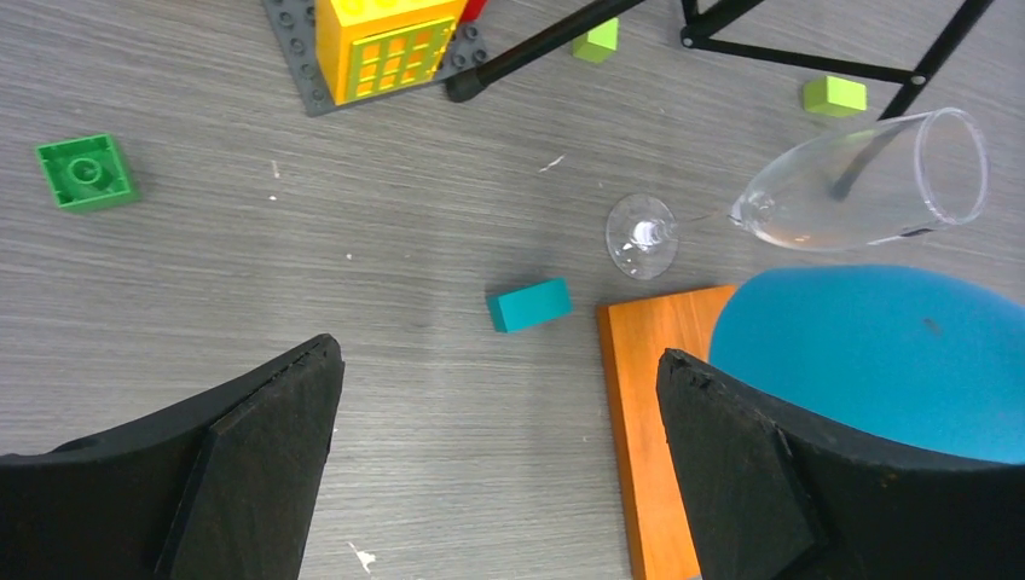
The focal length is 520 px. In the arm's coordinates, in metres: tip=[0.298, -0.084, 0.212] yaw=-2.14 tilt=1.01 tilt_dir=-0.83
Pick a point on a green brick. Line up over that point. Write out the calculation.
Green brick: at (84, 163)
Where the gripper would land: (390, 344)
Offset right in the picture ≈ -0.160 m
Offset up in the picture ≈ 0.095 m
Picture right, in the arm's axes = (cos(yaw), sin(yaw)) = (cos(-2.14), sin(-2.14)) = (-0.539, -0.842)
Picture up, in the arm's axes = (-sin(yaw), cos(yaw)) = (0.842, -0.539)
Move = offset right * picture right + offset up * picture up = -0.160 * (-0.539, -0.842) + 0.095 * (0.842, -0.539) = (0.166, 0.084) m
New position = tip + move = (0.298, -0.084) + (0.166, 0.084) = (0.464, 0.000) m
Length of the move = sqrt(0.166^2 + 0.084^2) = 0.186 m
Lined up already (within 0.02 m)? 0.186 >= 0.02, so no
